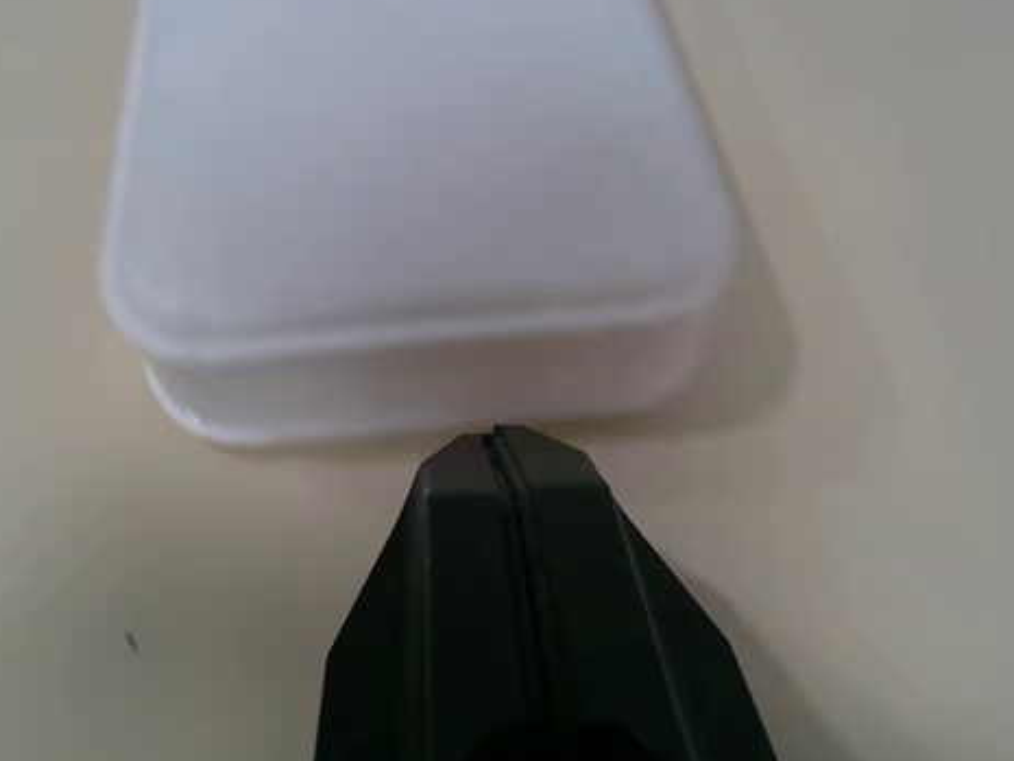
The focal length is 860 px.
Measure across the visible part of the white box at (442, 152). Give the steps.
Physical span ≈ 7.3 cm
Endpoints: (118, 152), (714, 152)
Apparent span = 714 - 118 = 596 px
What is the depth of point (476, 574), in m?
0.07
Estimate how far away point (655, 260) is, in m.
0.09
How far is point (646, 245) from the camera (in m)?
0.09
